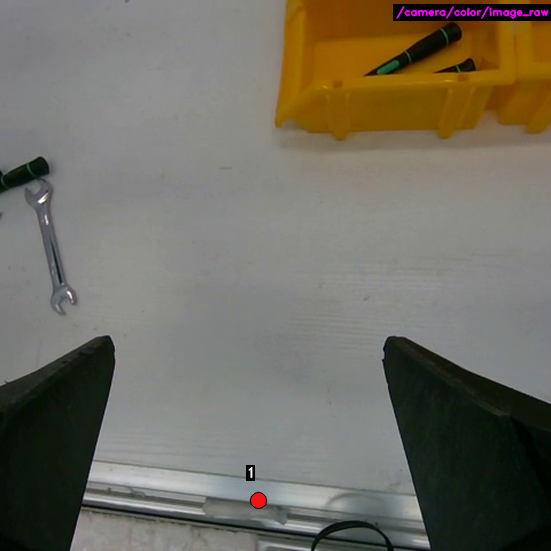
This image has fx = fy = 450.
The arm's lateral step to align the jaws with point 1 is 7 millimeters right.
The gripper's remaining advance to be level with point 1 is 24 millimeters.
